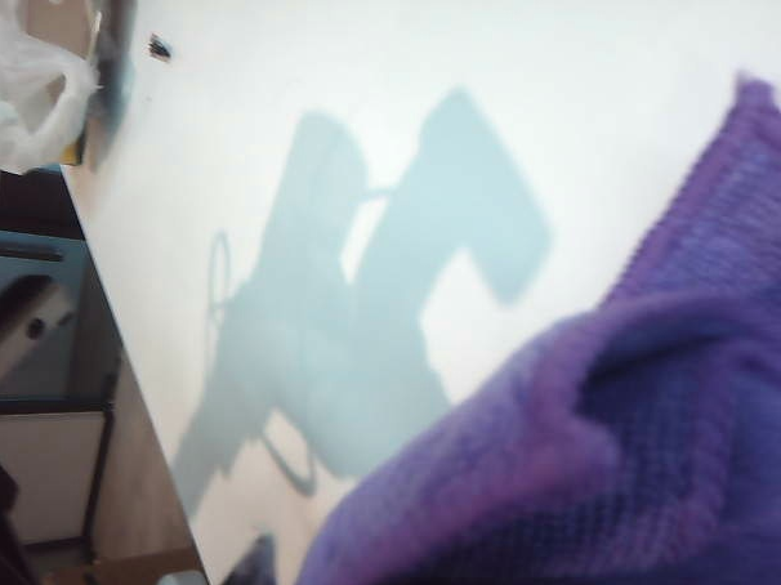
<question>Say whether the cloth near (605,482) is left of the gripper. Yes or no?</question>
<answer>no</answer>
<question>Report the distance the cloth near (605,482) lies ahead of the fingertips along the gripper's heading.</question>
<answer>25 mm</answer>
